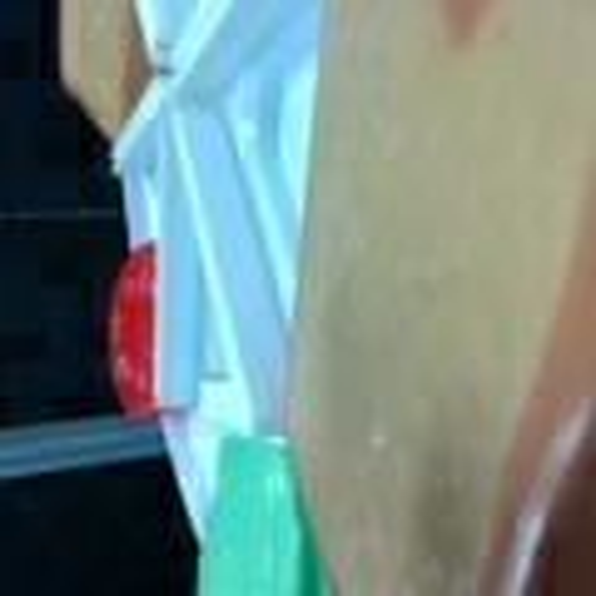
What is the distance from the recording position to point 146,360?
26.5 cm

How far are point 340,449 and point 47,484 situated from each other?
2.318 feet

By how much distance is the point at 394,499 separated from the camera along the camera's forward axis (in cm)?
7.5

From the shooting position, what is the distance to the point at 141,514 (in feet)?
2.590

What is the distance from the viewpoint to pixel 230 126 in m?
0.168

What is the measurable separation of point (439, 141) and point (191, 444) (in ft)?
0.694

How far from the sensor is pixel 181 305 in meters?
0.203

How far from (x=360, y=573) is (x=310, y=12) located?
9.6 cm

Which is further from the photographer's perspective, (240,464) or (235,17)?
(240,464)

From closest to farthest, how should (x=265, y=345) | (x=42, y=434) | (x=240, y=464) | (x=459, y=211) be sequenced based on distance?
1. (x=459, y=211)
2. (x=265, y=345)
3. (x=240, y=464)
4. (x=42, y=434)

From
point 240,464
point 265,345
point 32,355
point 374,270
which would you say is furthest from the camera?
point 32,355

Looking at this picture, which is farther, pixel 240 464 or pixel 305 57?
pixel 240 464

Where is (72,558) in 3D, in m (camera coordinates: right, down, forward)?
(-0.256, 0.243, 0.779)

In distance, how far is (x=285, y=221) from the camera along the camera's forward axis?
0.508ft

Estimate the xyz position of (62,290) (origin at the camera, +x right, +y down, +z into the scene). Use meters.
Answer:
(-0.229, -0.027, 0.665)

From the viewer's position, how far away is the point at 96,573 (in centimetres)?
79.9

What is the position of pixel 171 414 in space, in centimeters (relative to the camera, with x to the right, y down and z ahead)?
(-5.4, 3.3, 26.8)

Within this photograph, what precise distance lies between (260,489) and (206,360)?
49 mm

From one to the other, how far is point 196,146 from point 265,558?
0.093 meters

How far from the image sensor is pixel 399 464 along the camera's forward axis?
7.4cm

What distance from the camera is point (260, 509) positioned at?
17.7 cm

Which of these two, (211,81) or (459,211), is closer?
(459,211)

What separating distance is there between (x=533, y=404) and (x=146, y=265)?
0.228 m
